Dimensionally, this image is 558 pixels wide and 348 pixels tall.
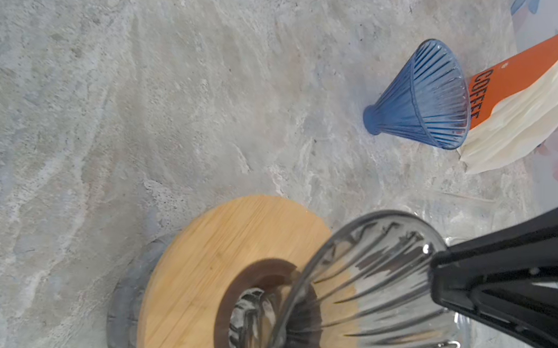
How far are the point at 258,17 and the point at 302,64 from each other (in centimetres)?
5.8

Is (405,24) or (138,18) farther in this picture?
(405,24)

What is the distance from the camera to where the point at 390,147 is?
41.7 centimetres

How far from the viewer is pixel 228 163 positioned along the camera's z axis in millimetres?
286

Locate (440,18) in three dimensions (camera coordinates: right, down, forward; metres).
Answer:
(0.220, -0.198, 0.522)

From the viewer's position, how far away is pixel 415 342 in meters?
0.154

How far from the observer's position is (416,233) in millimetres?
147

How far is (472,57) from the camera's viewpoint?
1.842 ft

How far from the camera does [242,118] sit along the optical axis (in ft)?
0.987

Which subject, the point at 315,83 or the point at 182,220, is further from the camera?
the point at 315,83

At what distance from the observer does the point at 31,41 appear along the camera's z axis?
0.712 feet

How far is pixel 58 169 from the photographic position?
214mm

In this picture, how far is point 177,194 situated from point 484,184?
18.20 inches

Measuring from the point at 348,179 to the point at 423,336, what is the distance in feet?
0.733

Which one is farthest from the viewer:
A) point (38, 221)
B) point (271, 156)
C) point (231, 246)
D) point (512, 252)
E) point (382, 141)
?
point (382, 141)

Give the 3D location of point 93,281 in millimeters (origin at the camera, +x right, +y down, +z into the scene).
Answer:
(-118, 64, 214)

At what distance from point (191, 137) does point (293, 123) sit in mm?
104

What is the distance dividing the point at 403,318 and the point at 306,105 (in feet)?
0.747

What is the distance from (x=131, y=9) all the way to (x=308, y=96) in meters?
0.168

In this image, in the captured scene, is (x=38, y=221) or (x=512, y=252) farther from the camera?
(x=38, y=221)

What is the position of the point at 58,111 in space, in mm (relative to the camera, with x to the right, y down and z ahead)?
(-140, -37, 219)

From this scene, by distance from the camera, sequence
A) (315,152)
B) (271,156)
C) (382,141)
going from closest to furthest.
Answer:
(271,156) < (315,152) < (382,141)

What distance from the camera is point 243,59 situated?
311 millimetres
